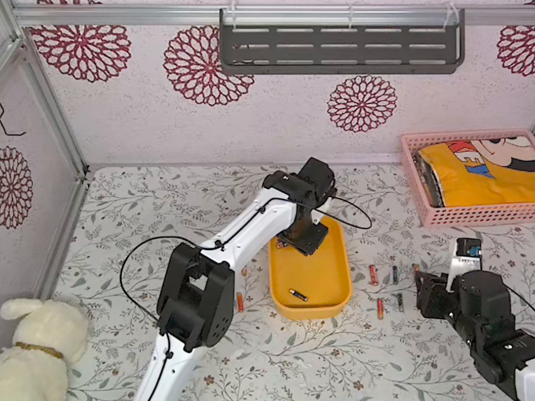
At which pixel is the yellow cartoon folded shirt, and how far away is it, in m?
(488, 171), 1.132 m
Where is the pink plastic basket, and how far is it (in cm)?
(458, 177), 109.1 cm
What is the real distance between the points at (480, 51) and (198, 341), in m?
0.87
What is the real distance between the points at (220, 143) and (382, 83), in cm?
43.5
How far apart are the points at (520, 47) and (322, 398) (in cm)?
86.0
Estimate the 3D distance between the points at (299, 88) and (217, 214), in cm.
36.1
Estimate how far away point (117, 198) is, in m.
1.18
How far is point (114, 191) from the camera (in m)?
1.20
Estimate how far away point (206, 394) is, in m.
0.87
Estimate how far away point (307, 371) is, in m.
0.90
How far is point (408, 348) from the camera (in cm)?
92.7
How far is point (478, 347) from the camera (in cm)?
66.1
